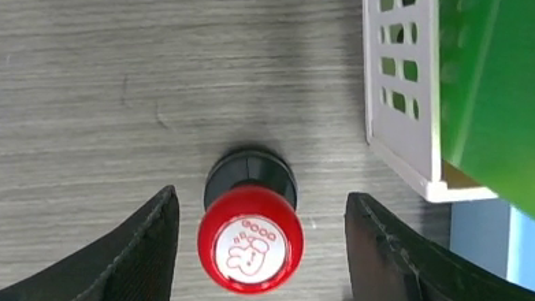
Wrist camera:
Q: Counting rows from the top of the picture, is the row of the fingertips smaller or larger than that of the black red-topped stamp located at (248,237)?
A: The row number is smaller for the fingertips.
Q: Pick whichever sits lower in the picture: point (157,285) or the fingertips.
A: In the picture, point (157,285) appears lower than the fingertips.
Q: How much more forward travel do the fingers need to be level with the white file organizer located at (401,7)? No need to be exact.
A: Roughly 7 cm ahead of the tips.
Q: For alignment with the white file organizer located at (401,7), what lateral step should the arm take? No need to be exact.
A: I'd say 5 cm to the right.
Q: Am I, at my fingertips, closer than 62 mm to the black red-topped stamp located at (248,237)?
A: Yes.
